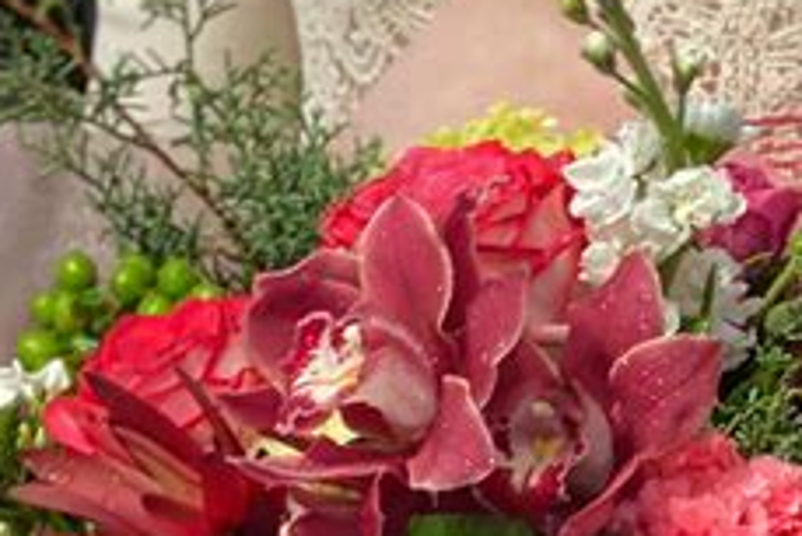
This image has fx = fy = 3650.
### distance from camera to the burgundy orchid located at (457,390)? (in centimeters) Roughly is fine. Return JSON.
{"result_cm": 83}

